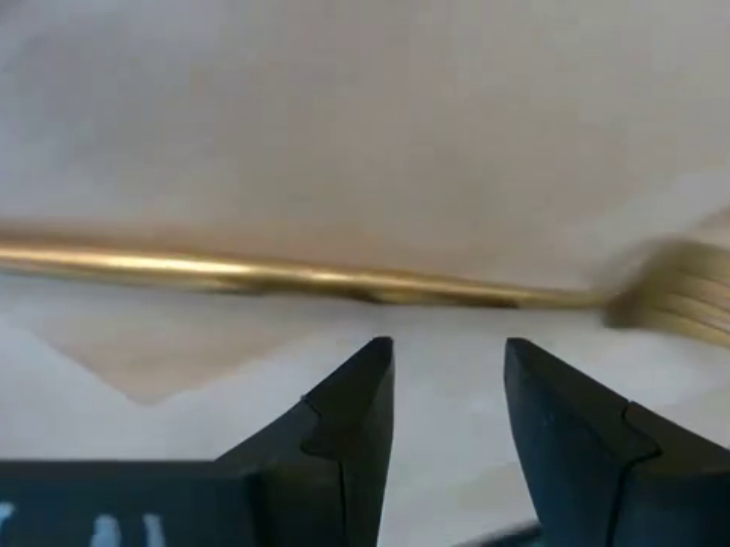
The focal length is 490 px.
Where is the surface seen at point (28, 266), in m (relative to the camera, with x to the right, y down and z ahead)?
(-0.062, -0.001, 0.097)

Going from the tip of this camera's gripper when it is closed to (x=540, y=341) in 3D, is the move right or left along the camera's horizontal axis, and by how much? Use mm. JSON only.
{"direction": "right", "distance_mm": 29}

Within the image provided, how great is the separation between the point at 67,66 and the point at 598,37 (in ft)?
0.276

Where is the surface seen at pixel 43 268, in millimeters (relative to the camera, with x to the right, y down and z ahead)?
(-60, -1, 98)

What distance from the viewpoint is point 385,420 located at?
86 millimetres

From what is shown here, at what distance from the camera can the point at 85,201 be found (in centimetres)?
9.0

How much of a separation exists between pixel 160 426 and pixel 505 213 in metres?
0.104

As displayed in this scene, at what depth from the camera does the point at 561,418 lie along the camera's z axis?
0.074 m

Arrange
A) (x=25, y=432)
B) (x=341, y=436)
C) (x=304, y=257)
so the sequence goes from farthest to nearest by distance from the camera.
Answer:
(x=25, y=432)
(x=304, y=257)
(x=341, y=436)

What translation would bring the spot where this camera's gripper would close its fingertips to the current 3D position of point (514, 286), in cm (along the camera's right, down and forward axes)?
(1.6, -1.7, 1.0)

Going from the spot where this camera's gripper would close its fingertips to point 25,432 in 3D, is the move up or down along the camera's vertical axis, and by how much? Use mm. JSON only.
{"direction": "down", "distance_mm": 19}

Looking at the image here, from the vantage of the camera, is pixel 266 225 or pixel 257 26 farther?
pixel 266 225

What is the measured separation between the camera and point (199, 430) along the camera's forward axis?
139 millimetres

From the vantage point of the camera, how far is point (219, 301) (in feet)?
0.358

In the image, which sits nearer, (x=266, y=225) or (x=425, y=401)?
(x=266, y=225)

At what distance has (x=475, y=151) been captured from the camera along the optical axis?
0.305ft

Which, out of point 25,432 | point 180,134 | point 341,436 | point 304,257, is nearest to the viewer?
point 341,436

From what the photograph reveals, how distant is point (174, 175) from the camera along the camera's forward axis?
0.089 m

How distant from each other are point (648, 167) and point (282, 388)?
0.103 meters

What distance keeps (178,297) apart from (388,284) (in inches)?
1.75

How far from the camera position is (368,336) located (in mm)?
124

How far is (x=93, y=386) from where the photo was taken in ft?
0.396

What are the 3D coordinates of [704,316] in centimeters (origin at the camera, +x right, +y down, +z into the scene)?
(10.0, 1.3, 13.5)

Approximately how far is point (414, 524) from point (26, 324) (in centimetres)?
16.7

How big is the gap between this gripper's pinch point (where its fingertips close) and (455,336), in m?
0.021

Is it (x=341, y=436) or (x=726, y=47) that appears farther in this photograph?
(x=726, y=47)

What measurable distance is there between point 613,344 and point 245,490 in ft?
0.442
